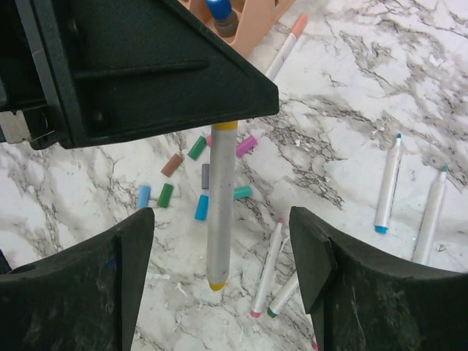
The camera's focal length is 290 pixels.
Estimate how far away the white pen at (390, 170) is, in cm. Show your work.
True size ≈ 10.9 cm
Edge pixels: (379, 232), (398, 134)
Apparent size = √((398 − 379)² + (232 − 134)²) = 100 px
Distance = focal length × true size / apparent size = 290 × 10.9 / 100 = 31.6 cm
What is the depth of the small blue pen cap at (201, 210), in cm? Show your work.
True size ≈ 3.1 cm
Edge pixels: (199, 220), (206, 195)
Apparent size = √((206 − 199)² + (220 − 195)²) = 26 px
Distance = focal length × true size / apparent size = 290 × 3.1 / 26 = 34.6 cm
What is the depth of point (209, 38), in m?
0.109
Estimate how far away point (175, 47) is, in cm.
10.9
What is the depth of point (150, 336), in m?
0.341
